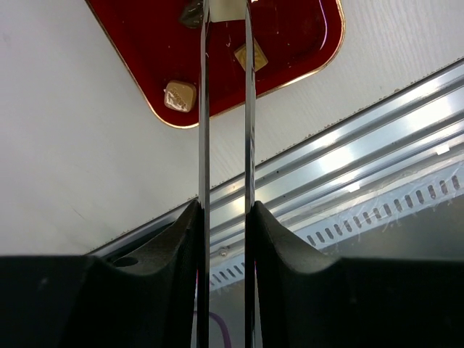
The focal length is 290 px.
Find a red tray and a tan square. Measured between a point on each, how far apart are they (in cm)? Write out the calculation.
Red tray: at (299, 32), depth: about 22.6 cm
Tan square: at (179, 93), depth: about 24.7 cm
Gap in the image plane: about 10.8 cm
Depth gap = 24.7 - 22.6 = 2.1 cm
Total distance = sqrt(gap in the image plane^2 + depth gap^2) = sqrt(10.8^2 + 2.1^2) = 11.0 cm
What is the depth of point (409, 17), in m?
0.216
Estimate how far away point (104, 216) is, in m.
0.338
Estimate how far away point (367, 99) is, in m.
0.249
